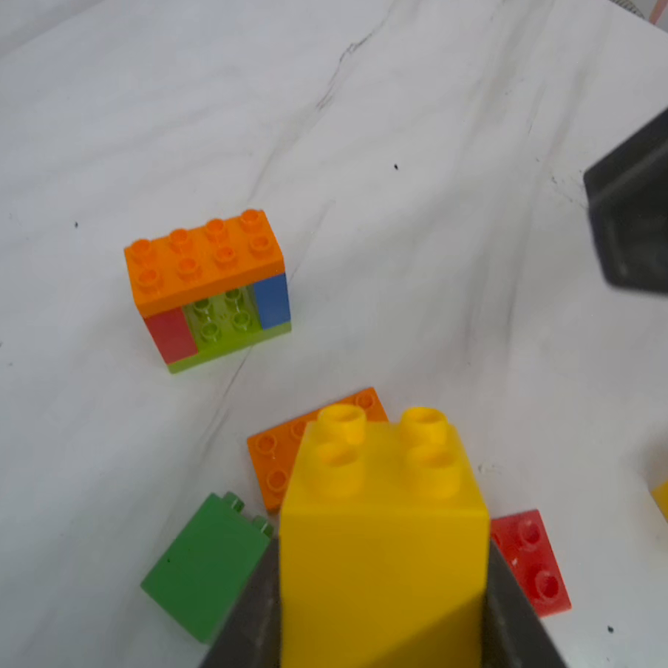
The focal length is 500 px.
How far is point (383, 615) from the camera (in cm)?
6.8
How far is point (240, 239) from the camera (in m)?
0.228
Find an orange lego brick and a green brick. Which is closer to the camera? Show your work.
Orange lego brick: pixel (184, 267), depth ≈ 21.4 cm
Green brick: pixel (199, 575), depth ≈ 18.7 cm
Depths: 18.7 < 21.4
Answer: green brick
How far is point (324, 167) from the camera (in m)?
0.343
